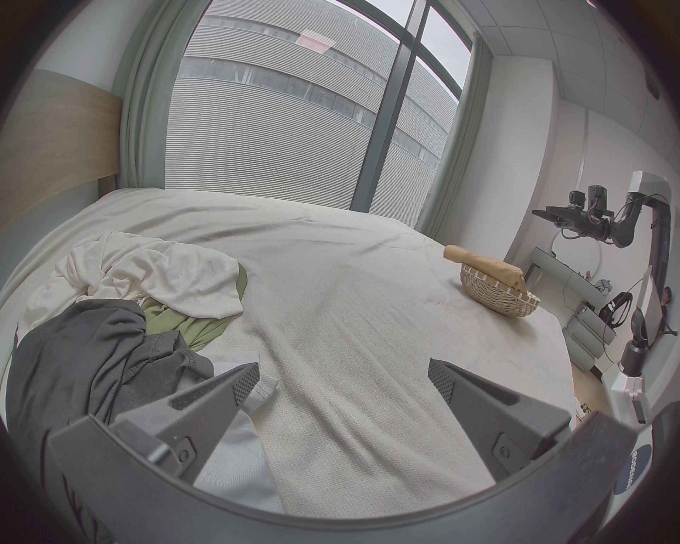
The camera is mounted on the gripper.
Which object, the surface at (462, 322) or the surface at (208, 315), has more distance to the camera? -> The surface at (462, 322).
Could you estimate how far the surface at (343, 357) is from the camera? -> About 21.3cm.
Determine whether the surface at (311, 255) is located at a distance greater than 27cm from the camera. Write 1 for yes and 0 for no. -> 1
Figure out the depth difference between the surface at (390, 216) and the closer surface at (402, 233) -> About 57.5cm.
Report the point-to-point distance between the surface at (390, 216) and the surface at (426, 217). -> About 41.7cm.
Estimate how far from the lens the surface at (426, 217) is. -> About 167.7cm.
